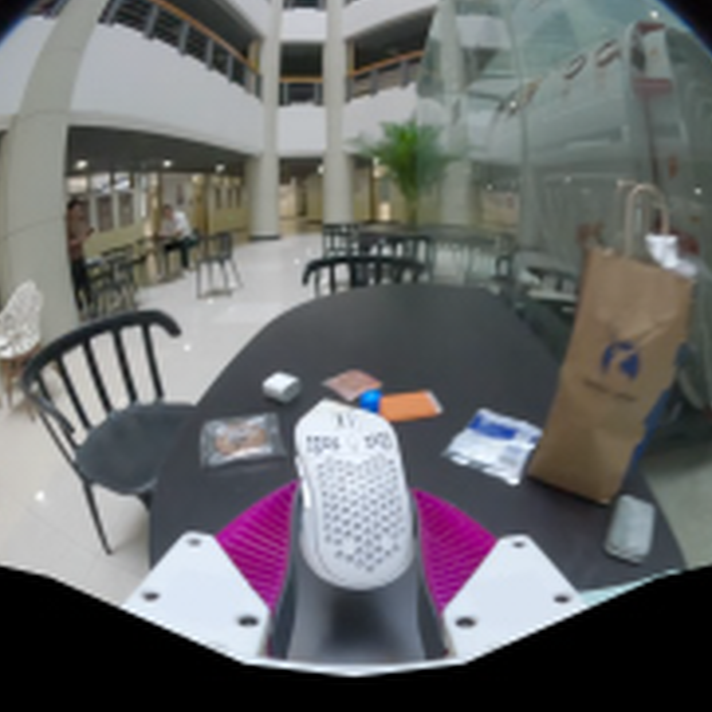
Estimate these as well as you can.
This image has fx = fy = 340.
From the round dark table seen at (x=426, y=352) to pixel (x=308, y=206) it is 8.546 m.
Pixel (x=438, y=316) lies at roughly 0.959 m from the camera.
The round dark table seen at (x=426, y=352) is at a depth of 0.731 m.
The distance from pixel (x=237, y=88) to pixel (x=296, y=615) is 7.540 m.
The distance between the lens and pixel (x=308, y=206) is 8.241 m.
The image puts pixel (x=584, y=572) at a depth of 0.237 m.
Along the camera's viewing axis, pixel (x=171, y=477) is 0.375 m out.
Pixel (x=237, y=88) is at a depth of 4.869 m.
